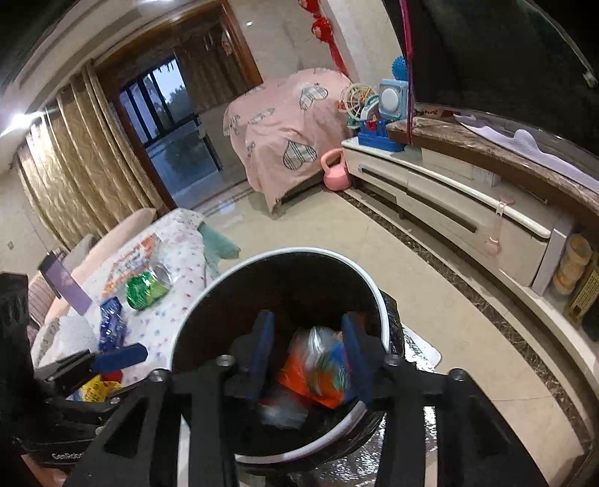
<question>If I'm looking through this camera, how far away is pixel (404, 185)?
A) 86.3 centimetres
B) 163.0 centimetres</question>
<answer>A)</answer>
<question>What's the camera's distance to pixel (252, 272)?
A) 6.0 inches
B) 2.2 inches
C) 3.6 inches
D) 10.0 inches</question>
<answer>D)</answer>
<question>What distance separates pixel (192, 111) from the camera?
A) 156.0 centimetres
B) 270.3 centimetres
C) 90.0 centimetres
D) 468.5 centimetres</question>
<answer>B)</answer>
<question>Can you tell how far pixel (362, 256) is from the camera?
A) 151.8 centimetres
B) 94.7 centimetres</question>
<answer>B)</answer>
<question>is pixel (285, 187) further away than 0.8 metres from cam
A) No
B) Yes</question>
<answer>B)</answer>
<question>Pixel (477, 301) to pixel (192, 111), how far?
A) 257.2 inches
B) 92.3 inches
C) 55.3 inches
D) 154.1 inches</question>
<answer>D)</answer>
